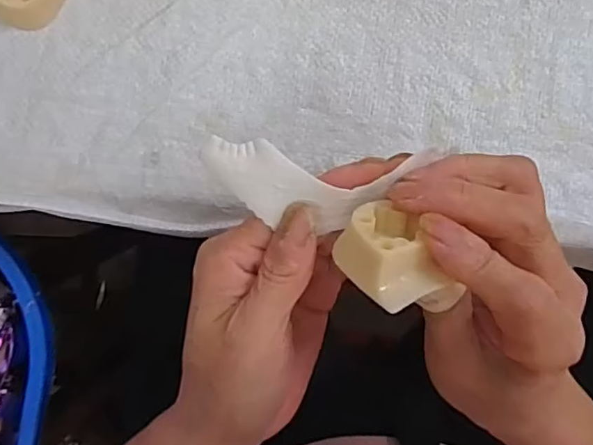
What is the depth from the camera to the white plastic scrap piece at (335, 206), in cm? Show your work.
Opposite edges: (207, 146), (435, 162)
Real size across the line of sight ~ 8.9 cm
Size in pixels = sqrt((435 - 207)**2 + (162 - 146)**2) = 229 px
Focal length ~ 560 px
Distance = focal length * real size / size in pixels = 560 * 8.9 / 229 = 21.8 cm
